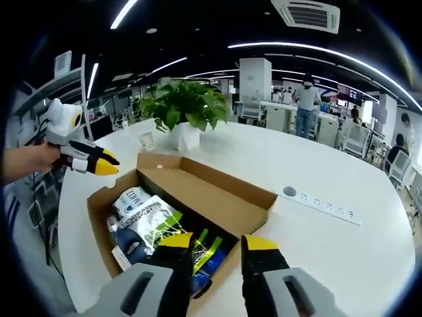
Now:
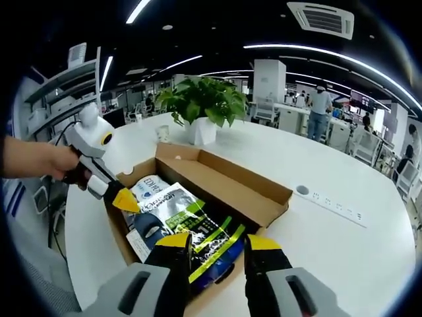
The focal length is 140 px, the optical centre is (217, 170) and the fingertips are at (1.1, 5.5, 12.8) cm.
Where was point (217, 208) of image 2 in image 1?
[194, 220]
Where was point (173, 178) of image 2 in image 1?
[154, 189]
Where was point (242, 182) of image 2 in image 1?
[225, 189]
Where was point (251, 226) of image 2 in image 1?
[229, 239]
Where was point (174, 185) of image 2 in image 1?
[153, 198]
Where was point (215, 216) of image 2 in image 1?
[192, 229]
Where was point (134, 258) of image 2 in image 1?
[119, 271]
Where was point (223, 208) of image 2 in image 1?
[199, 220]
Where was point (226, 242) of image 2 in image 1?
[204, 255]
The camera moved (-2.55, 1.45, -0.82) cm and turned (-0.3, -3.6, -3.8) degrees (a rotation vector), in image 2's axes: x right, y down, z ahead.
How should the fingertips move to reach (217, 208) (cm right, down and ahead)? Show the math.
Match in image 1: (194, 220)
Lens distortion: too large to triangulate
Depth ≈ 20.8 cm
Right of the camera ≈ 0.1 cm
Down from the camera ≈ 5.8 cm
Offset = (right, down, depth) − fingertips = (0.1, 5.8, 20.8) − (1.1, 5.5, 12.8) = (-1.0, 0.3, 8.0) cm
Between the fingers? no
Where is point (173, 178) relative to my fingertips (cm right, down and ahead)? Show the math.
Match in image 1: (154, 189)
Lens distortion: too large to triangulate
Depth ≈ 28.3 cm
Right of the camera ≈ -9.2 cm
Down from the camera ≈ 1.8 cm
Offset = (right, down, depth) − fingertips = (-9.2, 1.8, 28.3) − (1.1, 5.5, 12.8) = (-10.3, -3.7, 15.5) cm
Between the fingers? no
